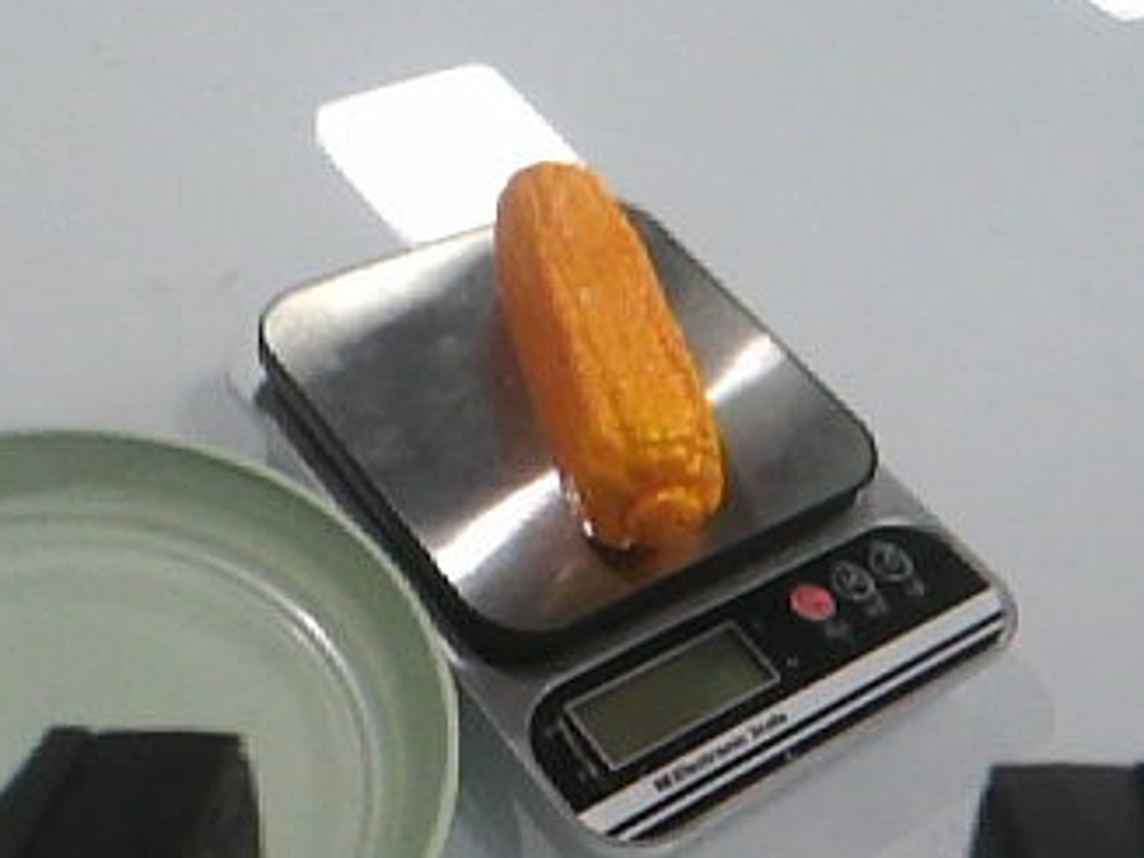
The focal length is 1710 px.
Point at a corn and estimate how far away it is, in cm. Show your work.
Pixel: (624, 414)
Opposite edges: (528, 380), (676, 326)
Apparent size = sqrt((676 - 528)^2 + (380 - 326)^2) = 158 px
Real size ≈ 4.1 cm
Depth = focal length * real size / apparent size = 1710 * 4.1 / 158 = 44.4 cm
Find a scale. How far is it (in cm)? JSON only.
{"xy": [655, 681], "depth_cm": 42.9}
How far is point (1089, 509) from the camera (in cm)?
53.0
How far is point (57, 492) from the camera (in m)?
0.456
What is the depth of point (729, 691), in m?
0.431
